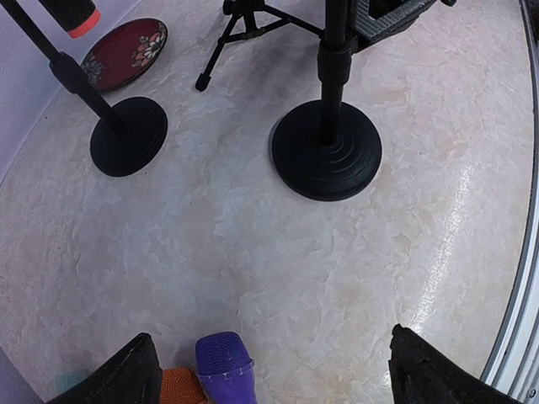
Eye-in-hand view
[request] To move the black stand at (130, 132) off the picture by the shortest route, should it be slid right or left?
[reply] left
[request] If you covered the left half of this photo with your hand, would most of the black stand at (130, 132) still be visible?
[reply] no
